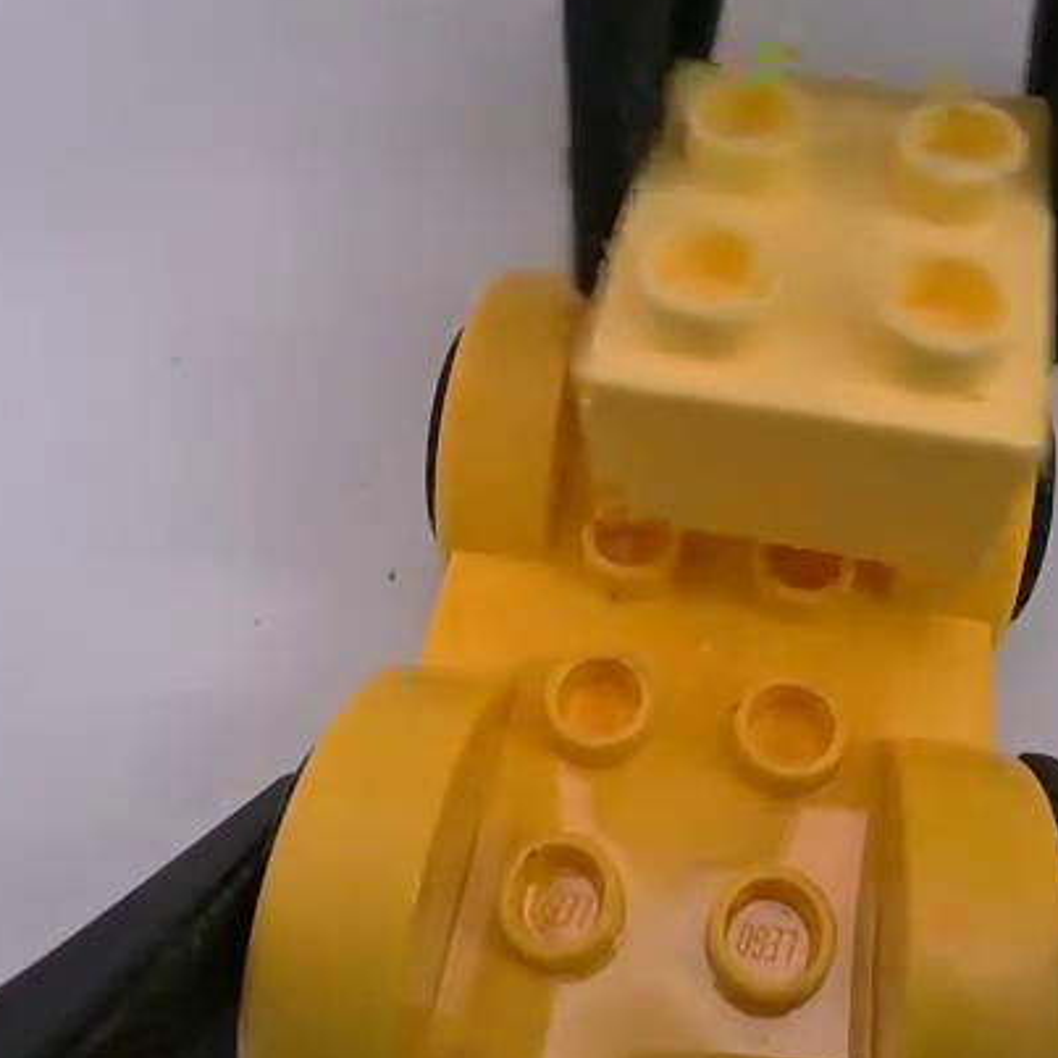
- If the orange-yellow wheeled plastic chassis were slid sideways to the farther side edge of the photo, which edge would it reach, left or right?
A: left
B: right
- A
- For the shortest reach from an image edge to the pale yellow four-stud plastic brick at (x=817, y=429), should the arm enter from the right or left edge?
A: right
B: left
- A
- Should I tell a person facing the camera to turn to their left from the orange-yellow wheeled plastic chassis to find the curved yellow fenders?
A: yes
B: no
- B
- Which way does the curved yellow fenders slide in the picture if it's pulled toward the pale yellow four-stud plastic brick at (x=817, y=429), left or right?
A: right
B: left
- A
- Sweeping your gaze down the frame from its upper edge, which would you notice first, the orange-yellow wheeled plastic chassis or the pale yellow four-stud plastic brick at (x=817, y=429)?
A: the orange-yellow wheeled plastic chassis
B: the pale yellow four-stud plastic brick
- B
